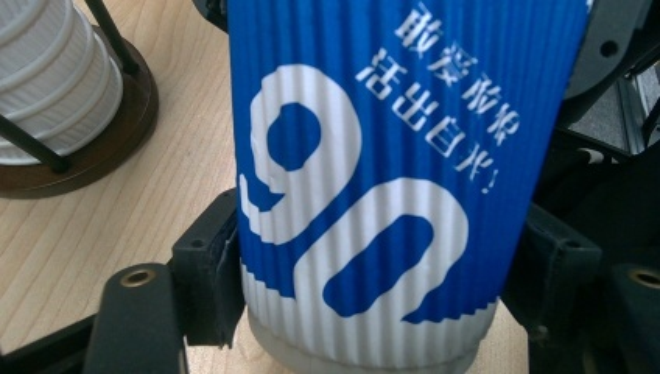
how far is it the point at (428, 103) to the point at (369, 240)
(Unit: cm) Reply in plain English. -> The real-world distance between the point at (428, 103) and the point at (369, 240) is approximately 2.3 cm.
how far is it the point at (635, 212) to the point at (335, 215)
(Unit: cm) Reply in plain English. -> The real-world distance between the point at (635, 212) and the point at (335, 215) is approximately 24.8 cm.
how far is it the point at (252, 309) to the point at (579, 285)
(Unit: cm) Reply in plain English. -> The real-world distance between the point at (252, 309) and the point at (579, 285) is approximately 6.7 cm.
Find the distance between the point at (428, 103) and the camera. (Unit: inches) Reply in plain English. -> Relative to the camera, the point at (428, 103) sits at a depth of 1.9 in.
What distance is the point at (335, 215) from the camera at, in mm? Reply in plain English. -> Looking through the camera, the point at (335, 215) is about 55 mm away.
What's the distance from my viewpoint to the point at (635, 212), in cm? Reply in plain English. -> The camera sees the point at (635, 212) at a depth of 21.1 cm.
